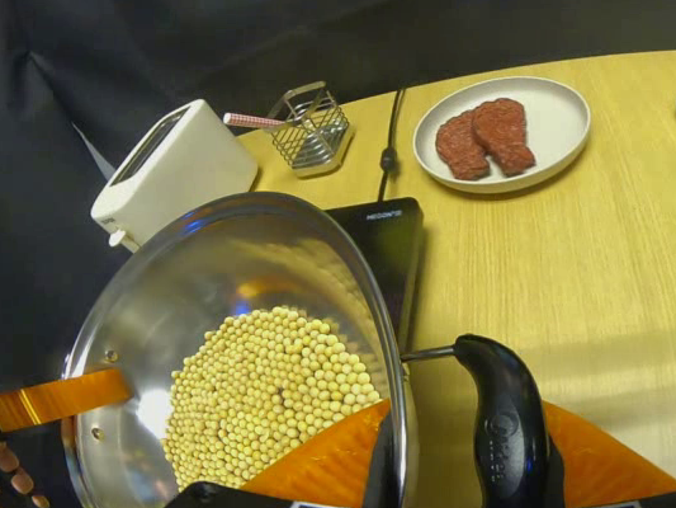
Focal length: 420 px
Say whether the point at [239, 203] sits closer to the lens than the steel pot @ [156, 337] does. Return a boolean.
true
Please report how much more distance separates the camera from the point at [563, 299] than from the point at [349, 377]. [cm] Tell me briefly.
My estimate is 7.9 centimetres.
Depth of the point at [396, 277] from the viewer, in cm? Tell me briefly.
30.6 centimetres or so.
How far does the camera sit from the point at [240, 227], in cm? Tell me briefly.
Approximately 23.3 centimetres.
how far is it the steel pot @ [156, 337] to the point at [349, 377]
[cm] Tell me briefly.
15.9 centimetres
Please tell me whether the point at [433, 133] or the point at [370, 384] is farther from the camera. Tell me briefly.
The point at [433, 133] is the farther one.
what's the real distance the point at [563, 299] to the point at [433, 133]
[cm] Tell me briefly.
Around 28.1 centimetres, point to point.
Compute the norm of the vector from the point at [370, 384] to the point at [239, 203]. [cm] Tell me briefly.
Roughly 12.8 centimetres in a straight line.
